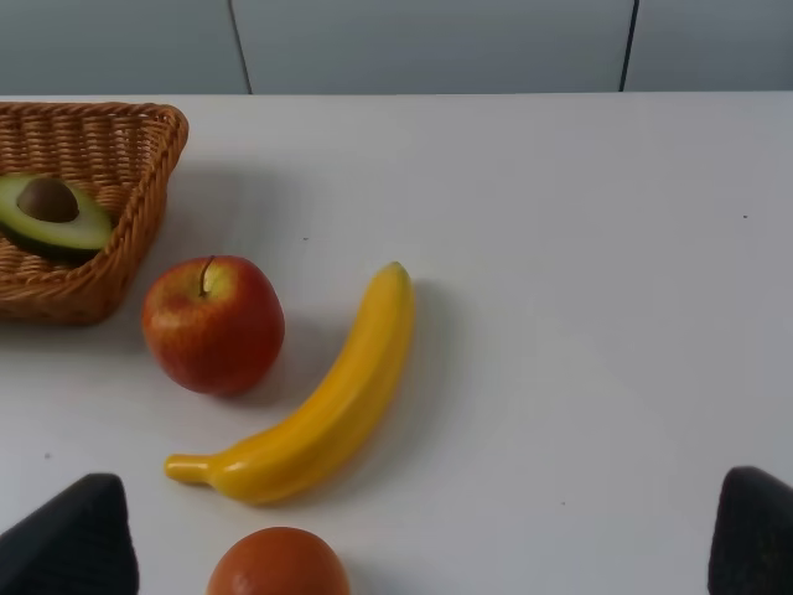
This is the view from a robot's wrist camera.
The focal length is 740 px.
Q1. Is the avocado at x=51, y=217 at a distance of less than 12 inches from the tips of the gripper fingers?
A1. no

